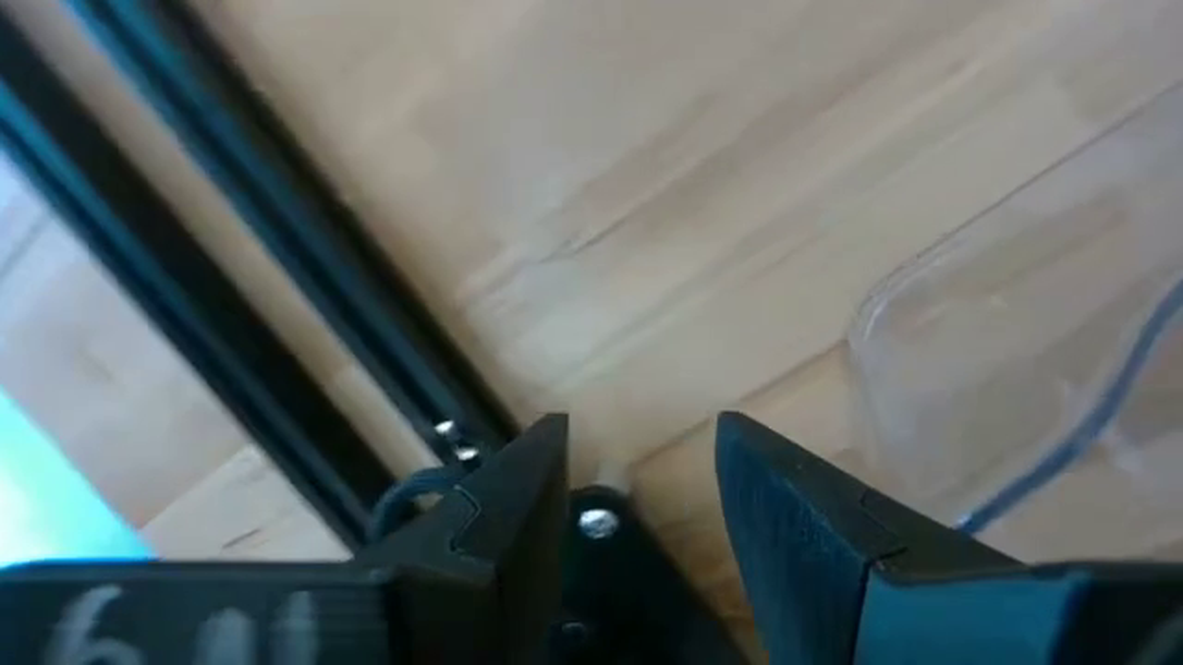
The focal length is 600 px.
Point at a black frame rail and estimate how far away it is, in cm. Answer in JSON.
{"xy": [235, 137], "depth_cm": 17.5}
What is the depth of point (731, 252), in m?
0.170
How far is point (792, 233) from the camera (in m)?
0.165
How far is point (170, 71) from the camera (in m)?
0.172
